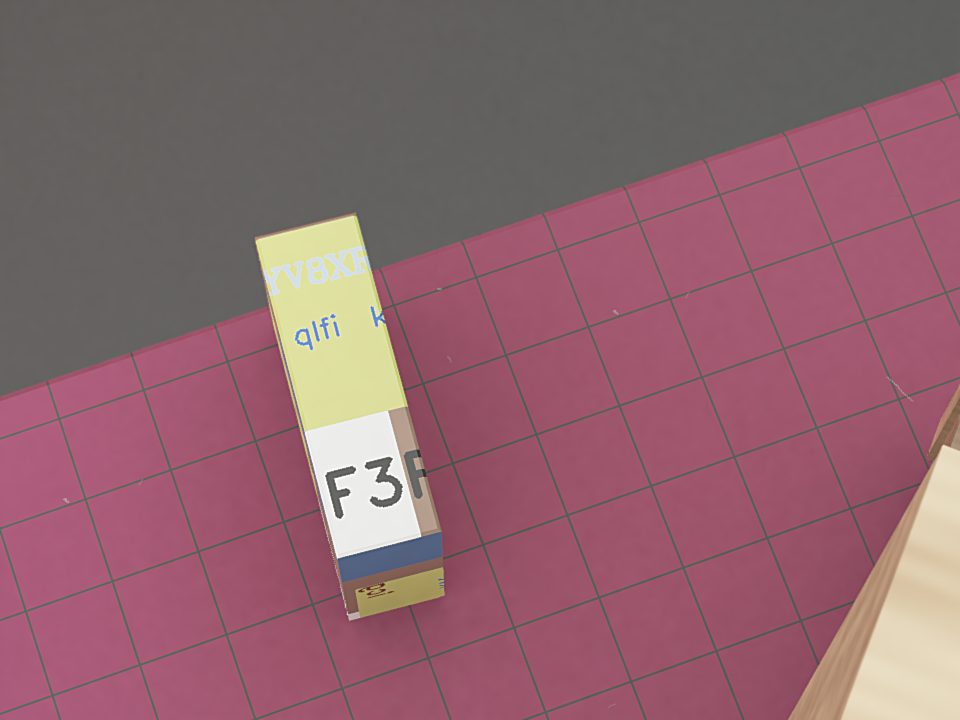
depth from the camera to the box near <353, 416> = 693 mm
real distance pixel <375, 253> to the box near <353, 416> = 1092 mm
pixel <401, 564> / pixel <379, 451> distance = 33 mm
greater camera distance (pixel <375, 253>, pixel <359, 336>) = Pixel <375, 253>
